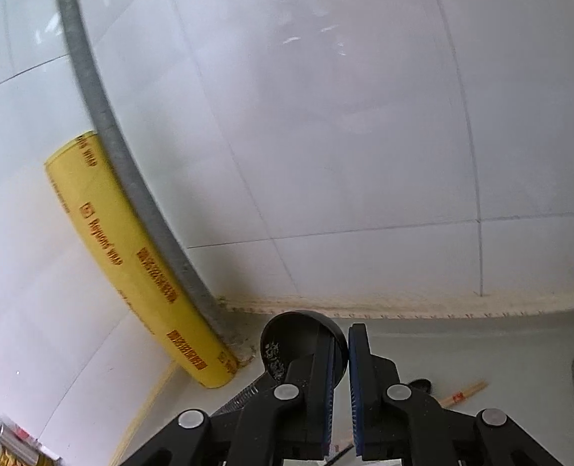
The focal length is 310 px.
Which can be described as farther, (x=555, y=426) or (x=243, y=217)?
(x=243, y=217)

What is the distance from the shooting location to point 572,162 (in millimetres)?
222

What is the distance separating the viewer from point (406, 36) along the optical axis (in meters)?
0.247

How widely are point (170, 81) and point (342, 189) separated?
0.301m

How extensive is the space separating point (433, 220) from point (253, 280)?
345 mm

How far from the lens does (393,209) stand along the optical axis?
365 millimetres

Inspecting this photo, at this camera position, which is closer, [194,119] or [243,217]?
[194,119]

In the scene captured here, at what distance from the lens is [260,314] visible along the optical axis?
1.948 ft

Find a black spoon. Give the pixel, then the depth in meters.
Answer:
(292, 338), 0.136 meters

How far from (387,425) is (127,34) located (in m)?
0.568

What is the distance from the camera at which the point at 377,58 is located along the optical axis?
0.898ft

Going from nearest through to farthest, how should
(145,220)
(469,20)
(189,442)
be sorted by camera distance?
(189,442)
(469,20)
(145,220)

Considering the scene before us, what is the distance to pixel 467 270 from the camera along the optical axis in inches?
14.25

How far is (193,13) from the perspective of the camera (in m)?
0.321

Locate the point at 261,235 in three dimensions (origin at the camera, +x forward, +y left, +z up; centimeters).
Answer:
(49.1, 4.0, -0.4)

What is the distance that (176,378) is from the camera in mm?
521

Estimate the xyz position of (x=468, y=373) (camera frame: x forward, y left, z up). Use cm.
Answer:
(34.2, -24.7, -19.6)

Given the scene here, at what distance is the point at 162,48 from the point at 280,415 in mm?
475
